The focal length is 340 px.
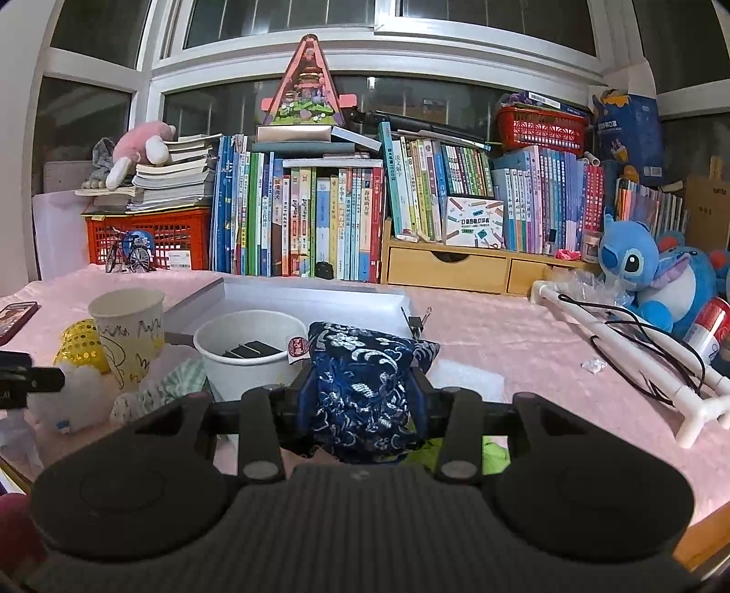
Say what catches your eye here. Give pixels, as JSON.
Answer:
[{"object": "plain white paper cup", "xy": [251, 356]}]

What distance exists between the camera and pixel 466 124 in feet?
2.71

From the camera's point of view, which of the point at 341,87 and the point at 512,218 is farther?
the point at 341,87

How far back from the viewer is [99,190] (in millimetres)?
572

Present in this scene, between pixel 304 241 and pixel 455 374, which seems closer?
pixel 455 374

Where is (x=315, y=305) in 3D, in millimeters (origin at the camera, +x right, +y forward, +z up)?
(-69, 502, -21)

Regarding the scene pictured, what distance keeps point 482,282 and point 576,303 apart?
8.32 inches

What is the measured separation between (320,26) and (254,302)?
0.83 meters

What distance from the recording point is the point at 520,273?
62.7 cm

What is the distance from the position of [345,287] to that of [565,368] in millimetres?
348

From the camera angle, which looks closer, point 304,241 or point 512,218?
point 512,218

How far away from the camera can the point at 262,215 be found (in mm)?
669

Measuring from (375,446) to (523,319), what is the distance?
0.46m

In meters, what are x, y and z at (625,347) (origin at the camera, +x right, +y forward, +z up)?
(0.321, 0.320, -0.069)

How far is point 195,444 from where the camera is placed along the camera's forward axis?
0.06 meters

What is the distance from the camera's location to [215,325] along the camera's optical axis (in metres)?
0.22

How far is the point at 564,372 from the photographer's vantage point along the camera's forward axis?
0.34m

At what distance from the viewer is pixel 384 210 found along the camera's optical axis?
65.0 cm
